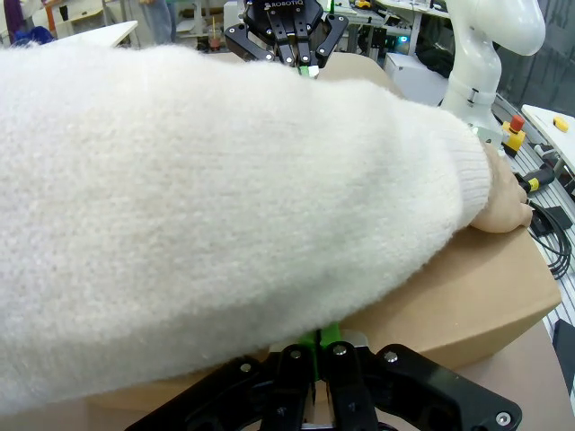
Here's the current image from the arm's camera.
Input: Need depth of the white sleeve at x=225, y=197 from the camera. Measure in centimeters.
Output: 7.6
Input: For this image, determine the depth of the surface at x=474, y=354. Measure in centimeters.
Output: 20.5
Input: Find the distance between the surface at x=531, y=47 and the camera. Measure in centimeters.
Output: 40.0
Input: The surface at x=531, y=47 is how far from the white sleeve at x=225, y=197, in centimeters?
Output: 63.1
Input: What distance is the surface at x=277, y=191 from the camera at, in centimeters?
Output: 8.2
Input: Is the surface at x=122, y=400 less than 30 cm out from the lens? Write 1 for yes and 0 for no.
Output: 1
